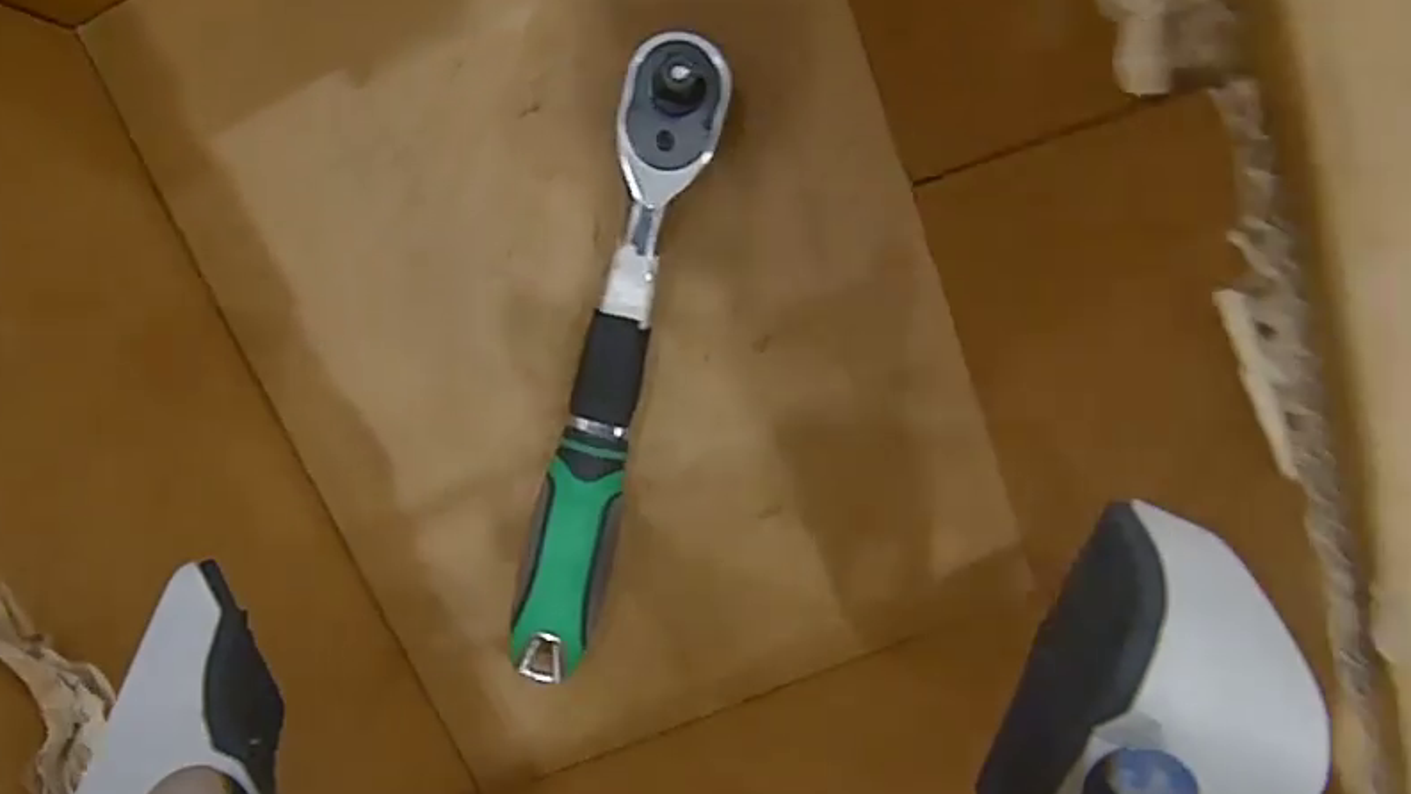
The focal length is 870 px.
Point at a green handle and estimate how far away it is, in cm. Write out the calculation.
Position in the image: (575, 526)
Opposite edges: (537, 679), (597, 440)
Size in the image = √((597 − 537)² + (679 − 440)²) = 246 px
True size ≈ 8.9 cm
Distance from the camera = focal length × true size ÷ size in the image = 870 × 8.9 ÷ 246 = 31.5 cm
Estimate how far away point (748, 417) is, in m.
0.294
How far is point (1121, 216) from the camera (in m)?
0.172
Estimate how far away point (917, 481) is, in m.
0.301
